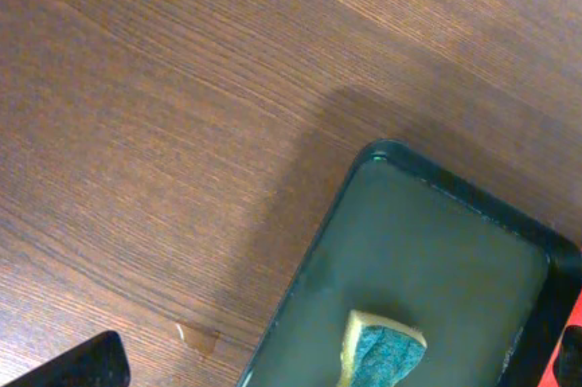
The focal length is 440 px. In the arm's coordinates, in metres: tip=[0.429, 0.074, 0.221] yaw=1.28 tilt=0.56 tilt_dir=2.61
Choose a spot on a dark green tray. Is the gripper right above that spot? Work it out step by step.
Dark green tray: at (429, 257)
Where the gripper would land: (298, 271)
Offset right in the image ~ 0.100 m
Offset up in the image ~ 0.009 m
Image right, in the arm's axes = (cos(yaw), sin(yaw)) = (cos(1.28), sin(1.28)) = (0.287, 0.958)
Image up, in the arm's axes = (-sin(yaw), cos(yaw)) = (-0.958, 0.287)
Move = offset right * image right + offset up * image up = 0.100 * (0.287, 0.958) + 0.009 * (-0.958, 0.287) = (0.020, 0.098) m
Target = tip + move = (0.429, 0.074) + (0.020, 0.098) = (0.449, 0.172) m
Length of the move = sqrt(0.020**2 + 0.098**2) = 0.100 m
Lined up (within 0.02 m)? 0.100 >= 0.02, so no
